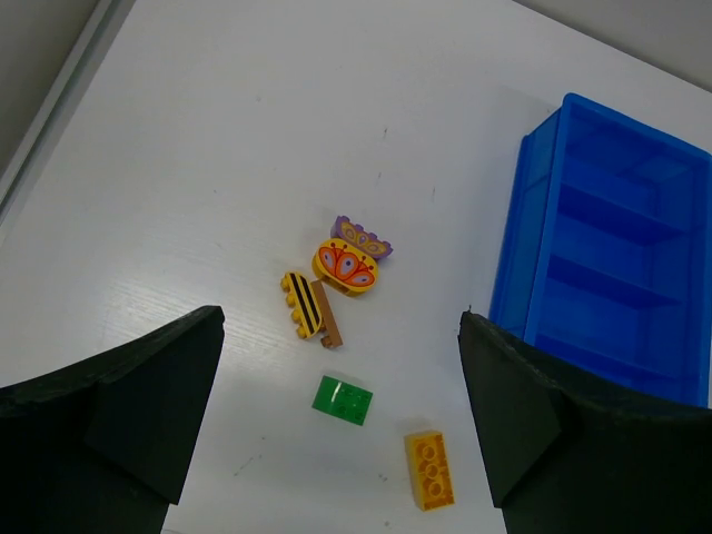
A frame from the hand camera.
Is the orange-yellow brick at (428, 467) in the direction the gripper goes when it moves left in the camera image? No.
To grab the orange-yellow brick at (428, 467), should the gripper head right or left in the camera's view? Right.
